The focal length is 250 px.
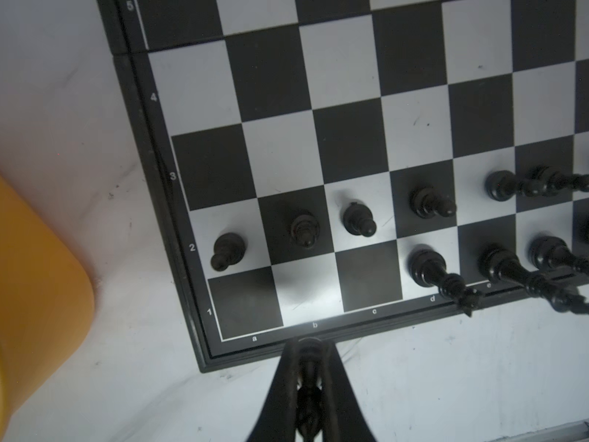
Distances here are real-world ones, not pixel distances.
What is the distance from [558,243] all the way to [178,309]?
22.8cm

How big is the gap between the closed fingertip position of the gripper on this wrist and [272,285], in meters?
0.051

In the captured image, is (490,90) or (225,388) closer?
(490,90)

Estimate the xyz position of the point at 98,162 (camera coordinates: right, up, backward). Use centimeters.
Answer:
(-11.0, 3.1, -14.8)

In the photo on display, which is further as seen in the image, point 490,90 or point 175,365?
point 175,365

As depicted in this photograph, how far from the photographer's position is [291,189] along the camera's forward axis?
131 millimetres

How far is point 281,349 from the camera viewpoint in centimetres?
14.6

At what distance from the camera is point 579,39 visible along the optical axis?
0.387ft

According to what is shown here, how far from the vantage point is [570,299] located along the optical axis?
0.100 m

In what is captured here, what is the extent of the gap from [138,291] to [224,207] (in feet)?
0.267

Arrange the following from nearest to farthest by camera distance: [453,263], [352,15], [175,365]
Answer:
1. [352,15]
2. [453,263]
3. [175,365]

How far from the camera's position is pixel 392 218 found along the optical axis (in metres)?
0.134

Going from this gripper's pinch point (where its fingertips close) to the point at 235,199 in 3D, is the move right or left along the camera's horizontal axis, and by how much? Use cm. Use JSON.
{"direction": "left", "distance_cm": 3.6}

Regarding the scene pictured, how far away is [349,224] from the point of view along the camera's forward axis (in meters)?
0.128

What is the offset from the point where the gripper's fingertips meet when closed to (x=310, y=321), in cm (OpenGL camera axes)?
(0.4, -0.6, -5.0)

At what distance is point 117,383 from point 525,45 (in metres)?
0.303

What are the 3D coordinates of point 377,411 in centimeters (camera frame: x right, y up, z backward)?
(6.2, -13.1, -18.1)

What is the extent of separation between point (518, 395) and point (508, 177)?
0.170 meters

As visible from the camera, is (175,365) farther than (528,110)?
Yes

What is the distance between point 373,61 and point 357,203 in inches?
2.63

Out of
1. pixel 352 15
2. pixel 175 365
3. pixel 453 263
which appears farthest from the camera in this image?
pixel 175 365

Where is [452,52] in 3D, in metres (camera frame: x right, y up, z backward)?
(0.081, 0.080, -0.119)

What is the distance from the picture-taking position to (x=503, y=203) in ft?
0.437

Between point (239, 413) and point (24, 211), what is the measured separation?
170 millimetres

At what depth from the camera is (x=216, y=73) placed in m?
0.121

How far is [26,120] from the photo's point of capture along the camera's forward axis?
0.471 feet

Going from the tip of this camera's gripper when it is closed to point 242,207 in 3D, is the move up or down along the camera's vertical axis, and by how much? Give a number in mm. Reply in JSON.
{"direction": "up", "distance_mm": 55}
